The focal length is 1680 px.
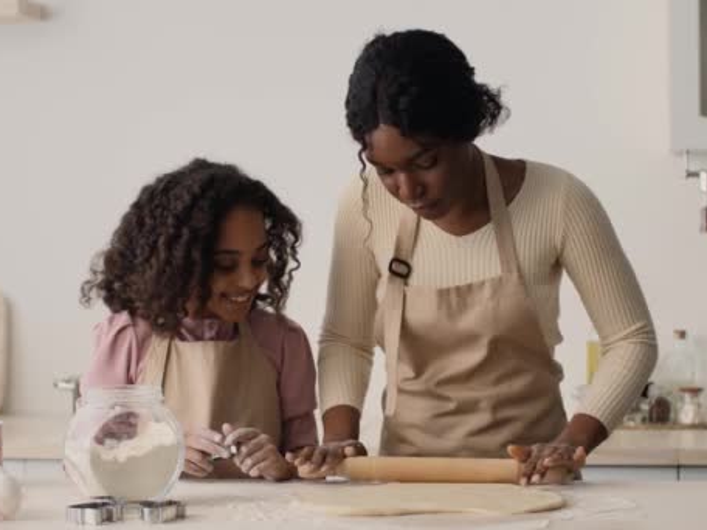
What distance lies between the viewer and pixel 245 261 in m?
2.37

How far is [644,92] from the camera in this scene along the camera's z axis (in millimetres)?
3578

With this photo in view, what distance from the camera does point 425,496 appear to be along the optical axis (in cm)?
202

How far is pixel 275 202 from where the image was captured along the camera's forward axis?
8.09 ft

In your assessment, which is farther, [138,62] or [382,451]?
[138,62]

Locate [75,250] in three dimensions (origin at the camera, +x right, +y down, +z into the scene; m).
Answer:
(-0.63, -0.03, 3.79)

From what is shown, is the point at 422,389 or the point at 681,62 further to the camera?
the point at 681,62

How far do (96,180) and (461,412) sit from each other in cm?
154

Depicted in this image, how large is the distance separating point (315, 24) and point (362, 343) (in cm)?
136

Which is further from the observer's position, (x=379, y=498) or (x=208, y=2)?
(x=208, y=2)

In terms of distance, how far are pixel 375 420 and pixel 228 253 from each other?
1.23m

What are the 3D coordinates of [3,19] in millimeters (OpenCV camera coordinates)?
(-765, -538, 3678)

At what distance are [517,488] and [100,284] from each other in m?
0.73

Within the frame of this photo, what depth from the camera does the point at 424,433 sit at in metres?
2.49

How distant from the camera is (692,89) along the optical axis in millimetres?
3333

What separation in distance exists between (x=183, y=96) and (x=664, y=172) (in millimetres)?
1070

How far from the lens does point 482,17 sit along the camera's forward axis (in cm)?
362

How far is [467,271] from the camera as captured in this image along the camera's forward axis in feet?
8.05

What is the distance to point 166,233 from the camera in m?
2.39

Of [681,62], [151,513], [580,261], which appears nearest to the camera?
[151,513]

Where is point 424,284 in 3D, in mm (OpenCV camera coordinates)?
(104, 29, 2468)

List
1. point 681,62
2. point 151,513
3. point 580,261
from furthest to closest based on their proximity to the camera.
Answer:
point 681,62 → point 580,261 → point 151,513

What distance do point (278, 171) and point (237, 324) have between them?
1261 mm
